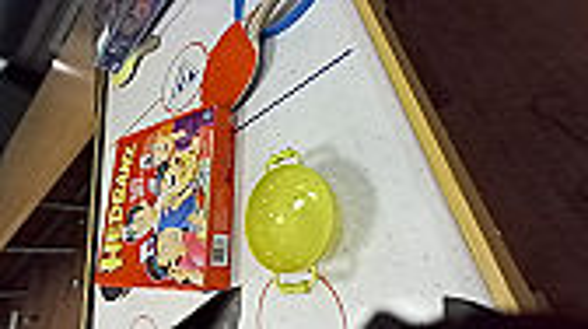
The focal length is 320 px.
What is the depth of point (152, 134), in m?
0.539
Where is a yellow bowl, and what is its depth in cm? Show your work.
Location: (292, 218)
Edges: (266, 268), (317, 176)
Size in the image = √((317 - 266)² + (268 - 176)²) = 105 px
True size ≈ 11.4 cm
Depth = focal length · true size / size in the image = 320 · 11.4 / 105 = 34.7 cm
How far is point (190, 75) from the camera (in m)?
0.632
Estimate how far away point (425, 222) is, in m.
0.287
